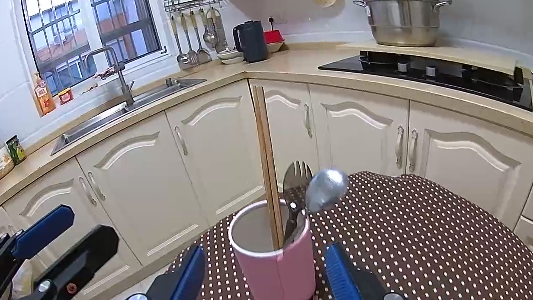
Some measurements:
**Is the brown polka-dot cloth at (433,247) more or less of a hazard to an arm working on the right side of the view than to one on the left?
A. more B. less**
A

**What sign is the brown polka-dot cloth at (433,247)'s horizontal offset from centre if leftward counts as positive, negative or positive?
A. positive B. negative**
B

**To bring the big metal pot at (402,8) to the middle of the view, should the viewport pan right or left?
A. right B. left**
A

